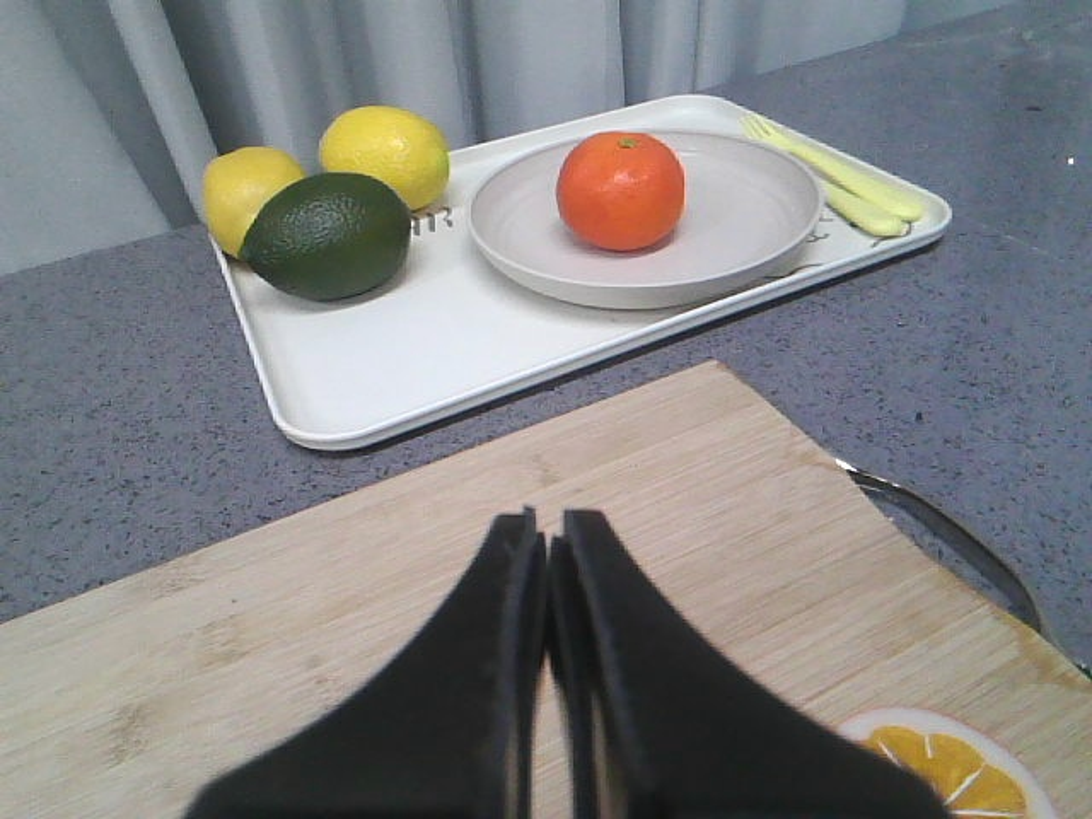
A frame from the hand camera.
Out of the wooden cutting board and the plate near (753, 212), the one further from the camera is the plate.
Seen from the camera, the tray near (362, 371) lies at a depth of 40.6 cm.
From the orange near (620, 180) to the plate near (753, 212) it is 11.0 cm.
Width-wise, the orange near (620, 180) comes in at 6.8 cm.
